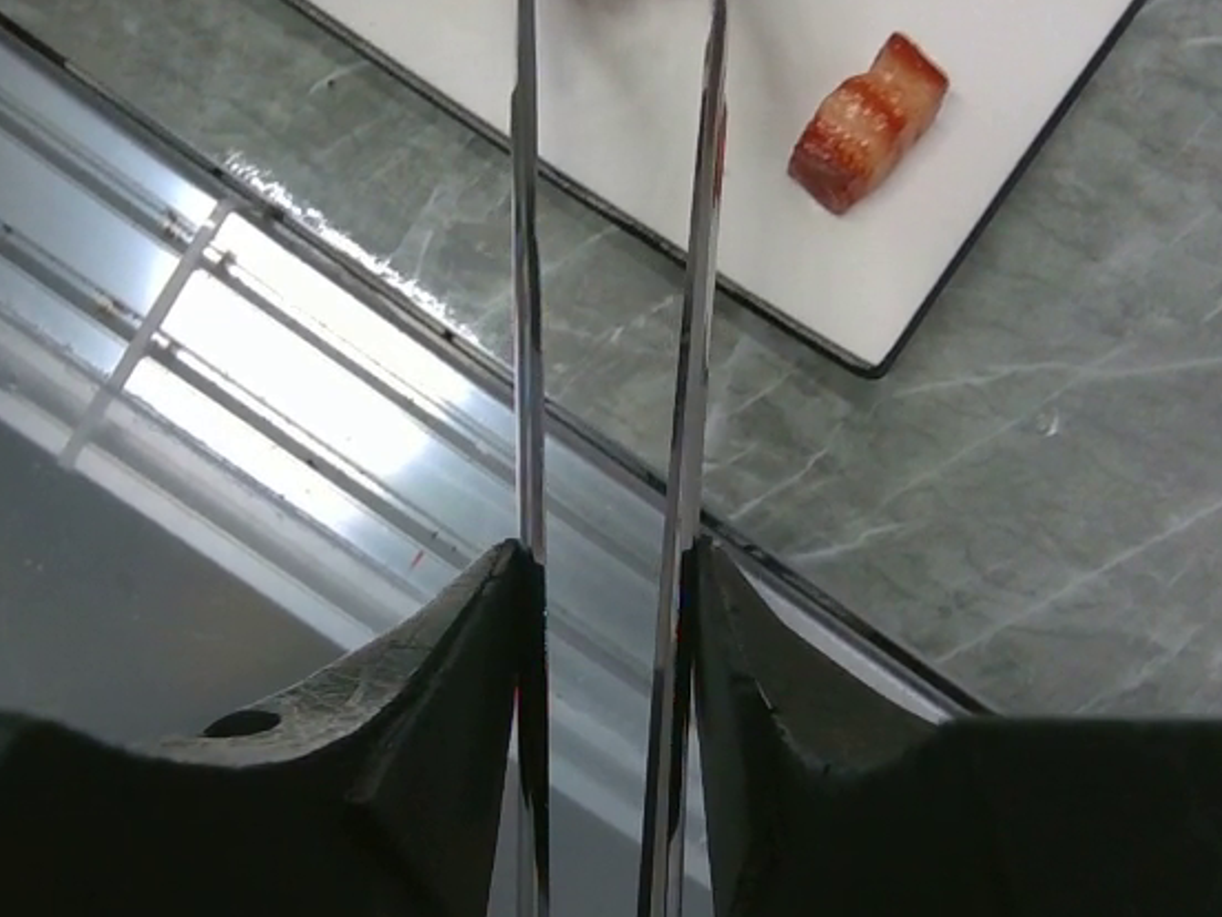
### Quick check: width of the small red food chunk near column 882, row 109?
About 21 millimeters.

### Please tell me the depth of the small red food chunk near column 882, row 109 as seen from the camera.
About 193 millimeters.

